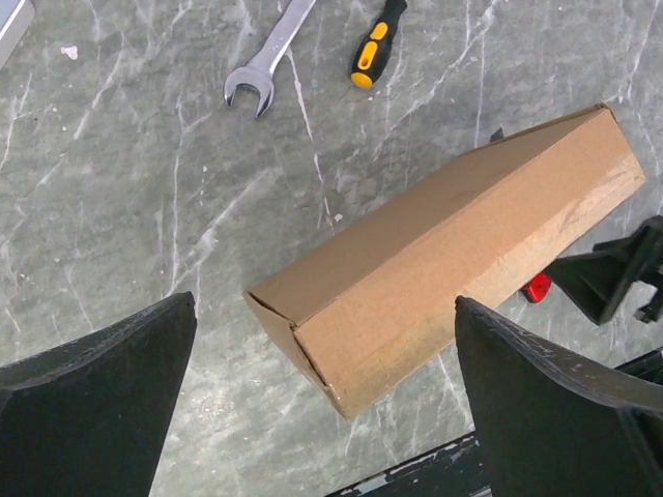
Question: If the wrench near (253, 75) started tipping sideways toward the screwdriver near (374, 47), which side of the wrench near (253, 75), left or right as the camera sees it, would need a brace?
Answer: right

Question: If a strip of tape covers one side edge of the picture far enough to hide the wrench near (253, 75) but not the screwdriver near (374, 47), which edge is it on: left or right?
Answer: left

